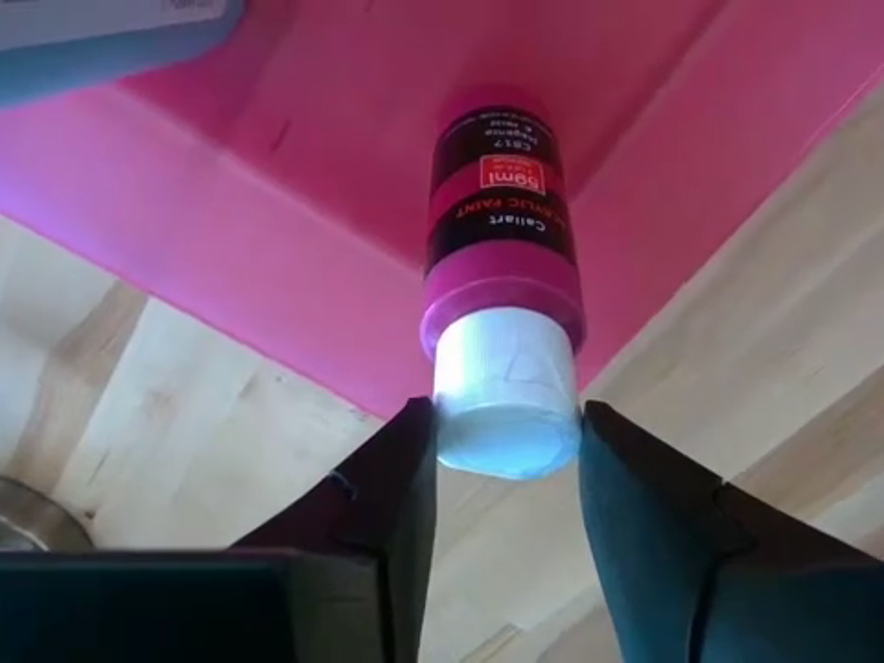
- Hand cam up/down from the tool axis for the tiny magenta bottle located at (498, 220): Up.
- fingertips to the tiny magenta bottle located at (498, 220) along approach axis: 23 mm.
